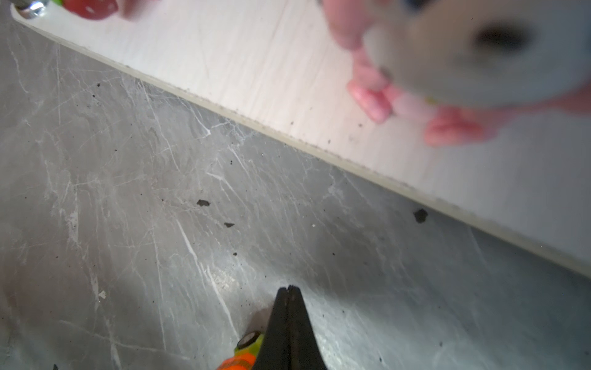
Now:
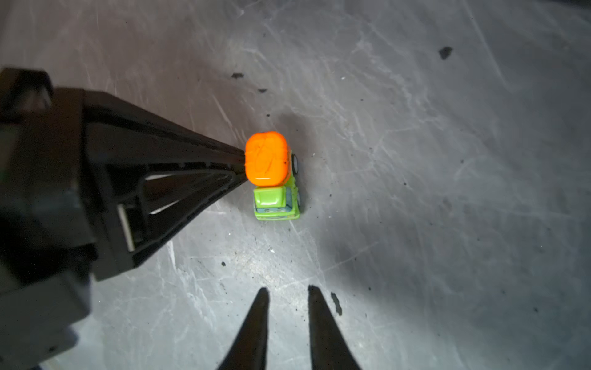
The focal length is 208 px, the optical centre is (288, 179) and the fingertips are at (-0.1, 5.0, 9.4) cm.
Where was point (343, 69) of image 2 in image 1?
[314, 215]
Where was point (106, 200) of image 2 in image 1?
out of view
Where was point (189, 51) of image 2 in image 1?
[153, 165]
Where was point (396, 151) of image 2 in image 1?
[370, 320]
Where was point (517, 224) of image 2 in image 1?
out of view
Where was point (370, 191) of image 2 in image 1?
[343, 361]
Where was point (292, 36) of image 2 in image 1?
[260, 168]
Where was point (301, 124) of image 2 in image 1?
[270, 270]
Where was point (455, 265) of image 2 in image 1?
out of view
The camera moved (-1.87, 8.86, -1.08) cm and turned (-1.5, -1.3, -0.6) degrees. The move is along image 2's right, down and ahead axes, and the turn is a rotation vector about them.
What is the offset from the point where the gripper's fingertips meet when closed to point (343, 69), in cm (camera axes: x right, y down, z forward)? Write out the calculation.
In image 1: (314, 215)
Lens distortion: small
Corrected for the turn = (314, 215) rotated by (1.5, 1.3, 0.6) degrees = (318, 210)
Disparity in y = 210 - 69 = 141 px
Pixels from centre = 210 - 179 = 31 px
Depth = (focal length * move down - pixels from centre * move ahead) / disparity = (208 * 8.86 - 31 * (-1.08)) / 141 = (1842.88 - (-33.48)) / 141 = 1876.36 / 141 = 13.3 cm
Right of the camera ≈ 3.5 cm
Down from the camera ≈ -6.6 cm
From the fingertips = (right, down, depth) - fingertips = (3.5, -6.6, 13.3) - (-0.1, 5.0, 9.4) = (3.6, -11.6, 3.9) cm
Would closing now pinch that exact spot? no
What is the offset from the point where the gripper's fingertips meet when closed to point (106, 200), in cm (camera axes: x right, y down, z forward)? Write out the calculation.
In image 1: out of view, so can't triangulate
Depth ≈ 7.6 cm
Right of the camera = (x - centre x) * depth / focal length = (106 - 288) * 7.6 / 208 = -6.7 cm
Down from the camera = (y - centre y) * depth / focal length = (200 - 179) * 7.6 / 208 = 0.8 cm
From the fingertips = (right, down, depth) - fingertips = (-6.7, 0.8, 7.6) - (-0.1, 5.0, 9.4) = (-6.6, -4.2, -1.8) cm
Would closing now pinch that exact spot? no
